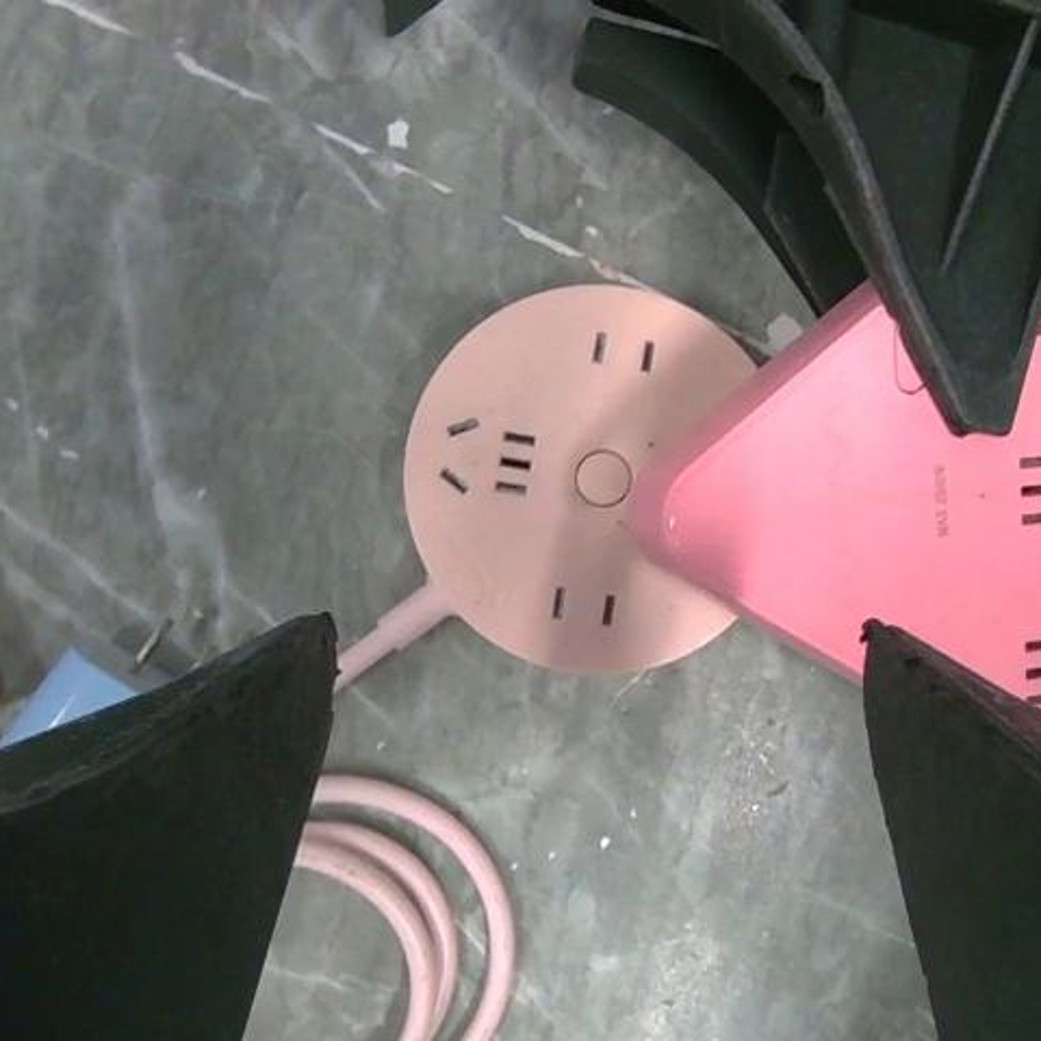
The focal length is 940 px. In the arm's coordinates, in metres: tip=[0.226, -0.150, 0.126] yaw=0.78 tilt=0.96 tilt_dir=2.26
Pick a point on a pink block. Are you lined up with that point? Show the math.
Pink block: pixel (838, 515)
Where the gripper would land, going straight down: (568, 619)
Error right in the picture ≈ 0.053 m
Error up in the picture ≈ 0.024 m
Picture right, in the arm's axes = (cos(yaw), sin(yaw)) = (cos(0.78), sin(0.78)) = (0.711, 0.703)
Picture up, in the arm's axes = (-sin(yaw), cos(yaw)) = (-0.703, 0.711)
Move = error right × picture right + error up × picture up = 0.053 × (0.711, 0.703) + 0.024 × (-0.703, 0.711) = (0.021, 0.054) m
Goal = tip + move = (0.226, -0.150) + (0.021, 0.054) = (0.247, -0.096) m
Distance to move = √(0.021² + 0.054²) = 0.058 m
Lined up (within 0.02 m)? 0.058 ≥ 0.02, so no
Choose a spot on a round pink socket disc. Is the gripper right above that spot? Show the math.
Round pink socket disc: pixel (595, 367)
Where the gripper would land, going straight down: (568, 619)
Error right in the picture ≈ 0.005 m
Error up in the picture ≈ 0.065 m
Picture right, in the arm's axes = (cos(yaw), sin(yaw)) = (cos(0.78), sin(0.78)) = (0.711, 0.703)
Picture up, in the arm's axes = (-sin(yaw), cos(yaw)) = (-0.703, 0.711)
Move = error right × picture right + error up × picture up = 0.005 × (0.711, 0.703) + 0.065 × (-0.703, 0.711) = (-0.042, 0.050) m
Goal = tip + move = (0.226, -0.150) + (-0.042, 0.050) = (0.184, -0.100) m
Distance to move = √((-0.042)² + 0.050²) = 0.065 m
Lined up (within 0.02 m)? 0.065 ≥ 0.02, so no
